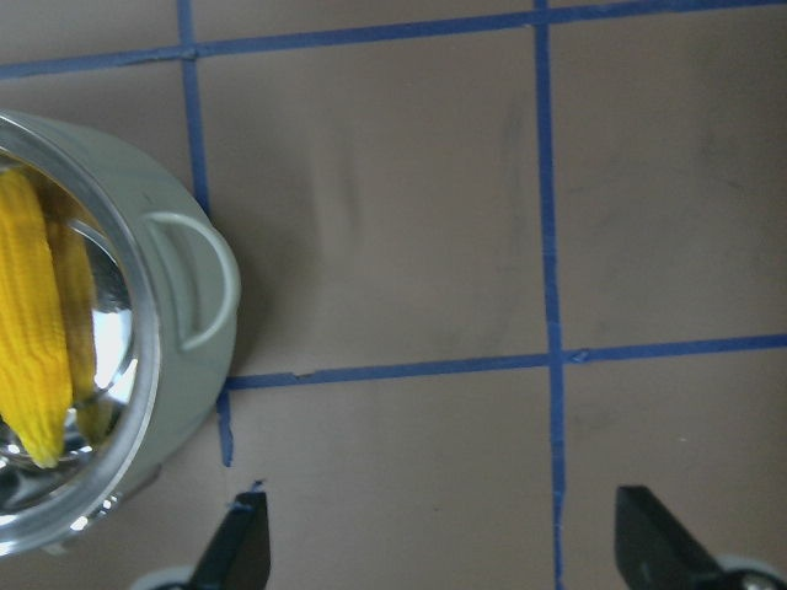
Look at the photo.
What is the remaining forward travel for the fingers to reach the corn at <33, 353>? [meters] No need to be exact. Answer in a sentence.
Ignoring sideways offset, the corn at <33, 353> is ahead of the fingertips along the approach axis by 0.17 m.
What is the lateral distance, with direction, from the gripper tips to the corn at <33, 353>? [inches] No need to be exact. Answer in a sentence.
To line the gripper up with the corn at <33, 353>, it needs to move 9 in left.
